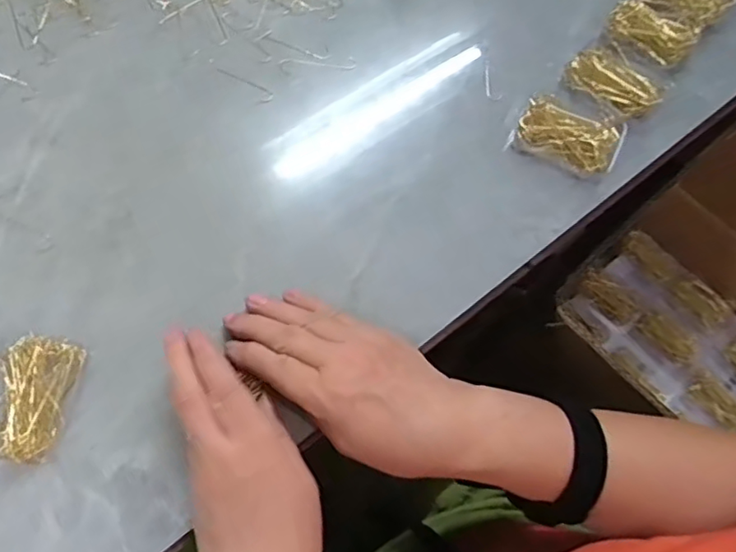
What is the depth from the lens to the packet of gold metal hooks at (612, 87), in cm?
48.3
